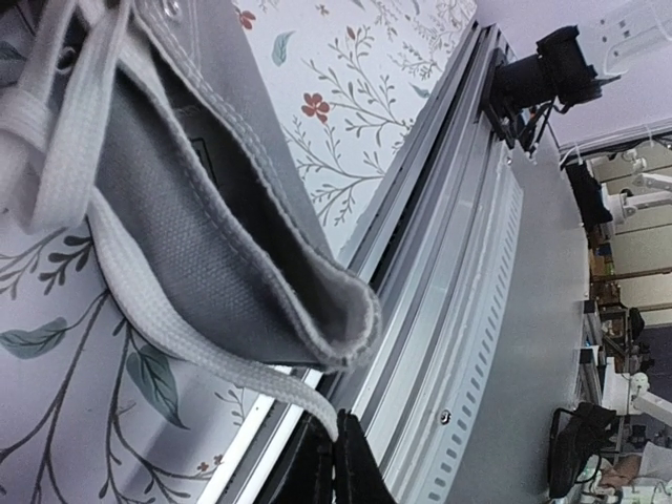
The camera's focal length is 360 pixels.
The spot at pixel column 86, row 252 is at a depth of 99 millimeters.
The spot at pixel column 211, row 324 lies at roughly 104 millimeters from the camera.
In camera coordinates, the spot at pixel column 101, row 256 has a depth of 100 millimeters.
